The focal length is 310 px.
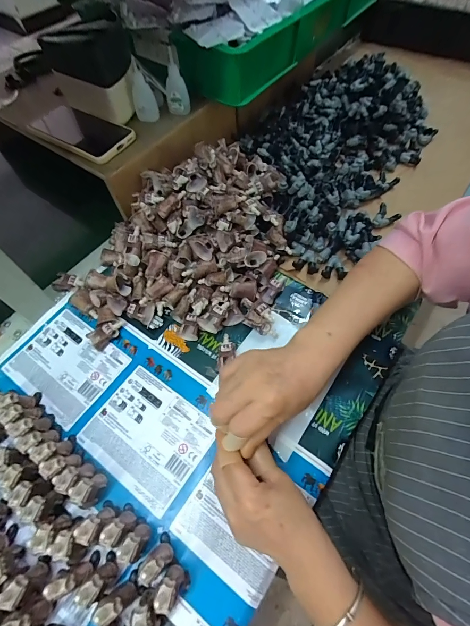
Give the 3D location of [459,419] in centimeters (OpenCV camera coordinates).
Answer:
(16.0, 7.6, 22.1)

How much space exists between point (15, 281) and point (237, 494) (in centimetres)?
34.9

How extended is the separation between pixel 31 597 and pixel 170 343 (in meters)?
0.27

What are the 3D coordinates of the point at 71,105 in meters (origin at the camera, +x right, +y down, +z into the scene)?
(-0.271, -0.345, 0.513)

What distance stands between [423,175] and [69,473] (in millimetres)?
724

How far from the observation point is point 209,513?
319 mm

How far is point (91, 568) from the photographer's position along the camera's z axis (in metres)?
0.29

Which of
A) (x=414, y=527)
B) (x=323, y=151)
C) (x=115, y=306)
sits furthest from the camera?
(x=323, y=151)

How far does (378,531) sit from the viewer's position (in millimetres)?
357

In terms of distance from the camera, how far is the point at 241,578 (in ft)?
0.96

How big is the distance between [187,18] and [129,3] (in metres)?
0.10

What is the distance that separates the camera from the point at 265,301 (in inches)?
17.06

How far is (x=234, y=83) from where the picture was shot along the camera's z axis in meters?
0.49

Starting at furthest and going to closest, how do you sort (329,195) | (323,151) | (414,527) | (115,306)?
(323,151)
(329,195)
(115,306)
(414,527)

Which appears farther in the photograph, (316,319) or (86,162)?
(86,162)

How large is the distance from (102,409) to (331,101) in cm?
66.4

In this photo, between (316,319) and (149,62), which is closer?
(316,319)

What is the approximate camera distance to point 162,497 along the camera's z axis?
0.33 m

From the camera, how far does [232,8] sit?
0.46m

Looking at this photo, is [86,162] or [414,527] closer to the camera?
[414,527]

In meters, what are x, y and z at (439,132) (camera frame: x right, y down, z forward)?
(0.383, -0.338, 0.579)

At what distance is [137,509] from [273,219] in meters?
0.41

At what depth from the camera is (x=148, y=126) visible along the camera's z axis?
49.9 cm
